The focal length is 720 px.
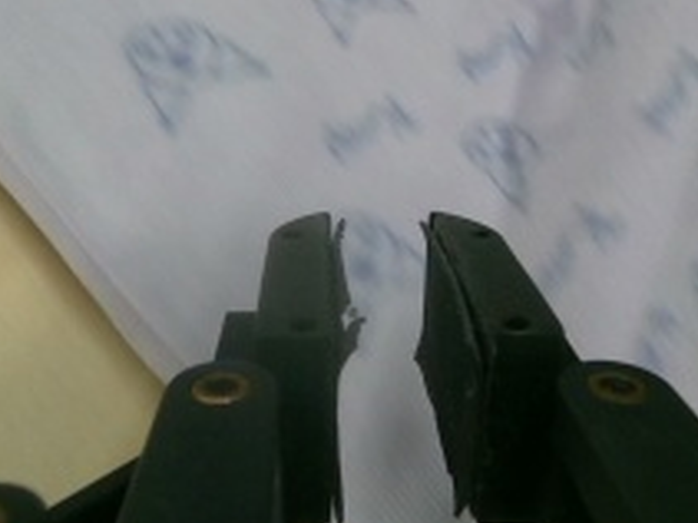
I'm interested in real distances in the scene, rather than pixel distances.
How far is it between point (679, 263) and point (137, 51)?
0.136m

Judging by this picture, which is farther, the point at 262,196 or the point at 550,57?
the point at 550,57

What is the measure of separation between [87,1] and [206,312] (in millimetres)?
80

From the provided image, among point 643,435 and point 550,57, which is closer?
point 643,435

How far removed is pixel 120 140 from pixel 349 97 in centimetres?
5.9

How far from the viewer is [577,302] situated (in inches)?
6.38

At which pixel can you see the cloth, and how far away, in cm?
[355, 31], 18.2 cm

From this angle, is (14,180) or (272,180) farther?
(272,180)

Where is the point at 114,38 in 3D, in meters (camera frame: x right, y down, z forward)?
(-0.051, -0.049, 0.152)

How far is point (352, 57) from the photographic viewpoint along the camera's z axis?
17.7 cm

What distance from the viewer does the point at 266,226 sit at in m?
0.143

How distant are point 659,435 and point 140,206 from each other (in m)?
0.095

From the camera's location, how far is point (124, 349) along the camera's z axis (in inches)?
4.62

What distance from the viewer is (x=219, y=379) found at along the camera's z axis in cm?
7.0

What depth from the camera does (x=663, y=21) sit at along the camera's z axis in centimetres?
20.9

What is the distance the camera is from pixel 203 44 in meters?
0.161

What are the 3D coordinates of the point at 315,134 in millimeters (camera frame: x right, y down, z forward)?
(-8, -29, 163)

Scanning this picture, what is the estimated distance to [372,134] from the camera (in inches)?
6.68
